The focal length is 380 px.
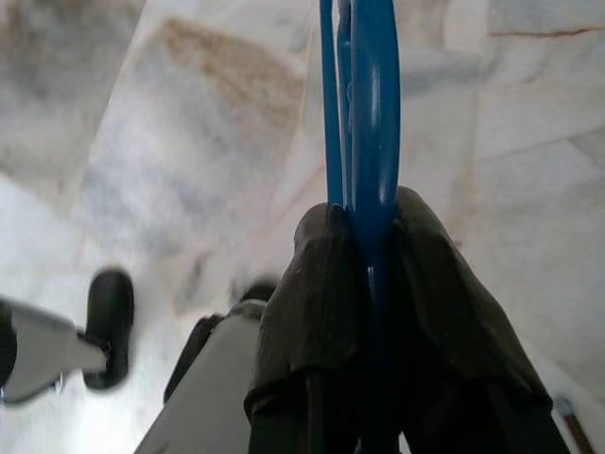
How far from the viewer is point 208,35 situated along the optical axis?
25.49 inches

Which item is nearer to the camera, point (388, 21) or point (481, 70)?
point (388, 21)

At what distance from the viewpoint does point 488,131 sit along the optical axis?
680mm

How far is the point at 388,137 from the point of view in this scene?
0.225 ft

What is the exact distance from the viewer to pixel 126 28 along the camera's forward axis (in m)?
0.635

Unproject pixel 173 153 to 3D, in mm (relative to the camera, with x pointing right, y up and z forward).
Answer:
(-214, 112, 634)

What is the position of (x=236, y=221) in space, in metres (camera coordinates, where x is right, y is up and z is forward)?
(-0.110, 0.000, 0.639)

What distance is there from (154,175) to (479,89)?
587 mm

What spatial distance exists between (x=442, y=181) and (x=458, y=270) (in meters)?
0.642

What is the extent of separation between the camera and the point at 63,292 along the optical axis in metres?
0.614

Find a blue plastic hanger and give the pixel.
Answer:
(365, 114)

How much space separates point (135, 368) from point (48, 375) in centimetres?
19.6

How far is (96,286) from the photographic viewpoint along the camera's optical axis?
24.00 inches

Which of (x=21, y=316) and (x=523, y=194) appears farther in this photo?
(x=523, y=194)

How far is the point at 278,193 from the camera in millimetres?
645

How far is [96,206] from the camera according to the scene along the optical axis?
62.2cm

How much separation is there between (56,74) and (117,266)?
0.328m

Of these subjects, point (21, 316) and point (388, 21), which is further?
point (21, 316)
